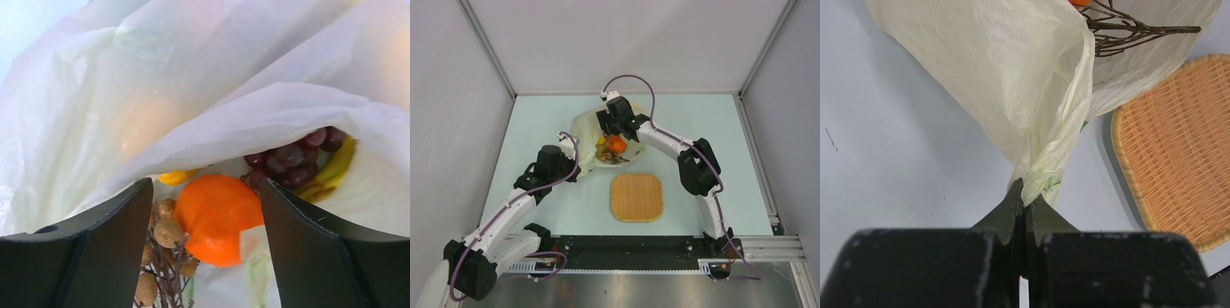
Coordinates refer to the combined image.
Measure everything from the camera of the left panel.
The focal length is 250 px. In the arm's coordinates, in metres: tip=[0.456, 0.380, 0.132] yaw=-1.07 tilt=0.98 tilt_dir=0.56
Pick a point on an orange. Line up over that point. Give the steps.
Orange: pixel (215, 221)
Where the gripper would land: (211, 181)
Offset right in the picture ~ 0.004 m
Offset up in the picture ~ -0.032 m
Picture right, in the arm's axes = (cos(yaw), sin(yaw)) = (cos(-1.07), sin(-1.07)) = (0.480, -0.877)
Picture up, in the arm's axes = (-sin(yaw), cos(yaw)) = (0.877, 0.480)
Move = offset right * picture right + offset up * picture up = 0.004 * (0.480, -0.877) + (-0.032) * (0.877, 0.480) = (-0.026, -0.019) m
Target = tip + move = (0.456, 0.380) + (-0.026, -0.019) = (0.430, 0.361) m
Length of the move = sqrt((-0.026)**2 + (-0.019)**2) = 0.032 m
Lined up before moving (within 0.02 m)? 0.032 >= 0.02, so no
